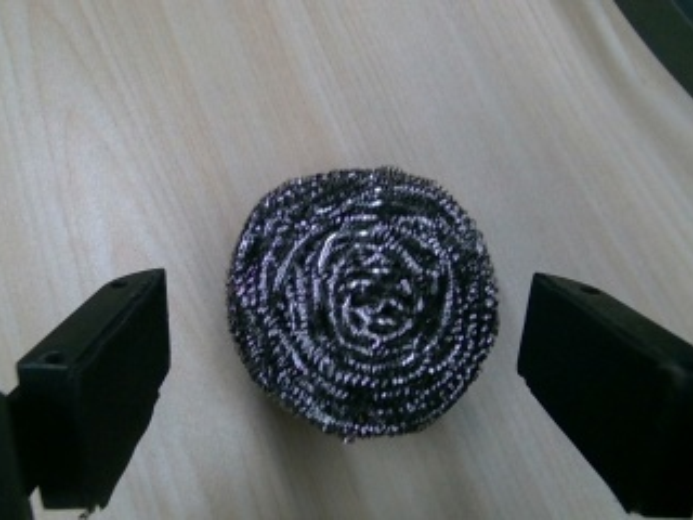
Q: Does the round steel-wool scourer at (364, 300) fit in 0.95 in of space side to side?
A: No.
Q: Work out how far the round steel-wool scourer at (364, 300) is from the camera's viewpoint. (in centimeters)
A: Maybe 9.5 cm.
